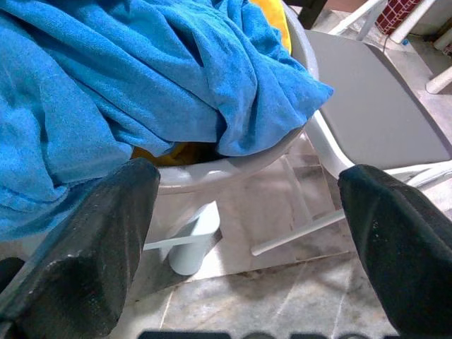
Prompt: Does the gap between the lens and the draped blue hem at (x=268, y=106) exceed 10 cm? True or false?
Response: True

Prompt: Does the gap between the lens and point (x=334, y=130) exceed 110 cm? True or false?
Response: False

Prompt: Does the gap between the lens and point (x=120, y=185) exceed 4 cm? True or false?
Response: True

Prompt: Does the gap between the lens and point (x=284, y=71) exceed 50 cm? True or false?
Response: False

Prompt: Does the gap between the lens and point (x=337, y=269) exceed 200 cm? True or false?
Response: False

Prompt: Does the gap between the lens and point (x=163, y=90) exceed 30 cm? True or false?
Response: False

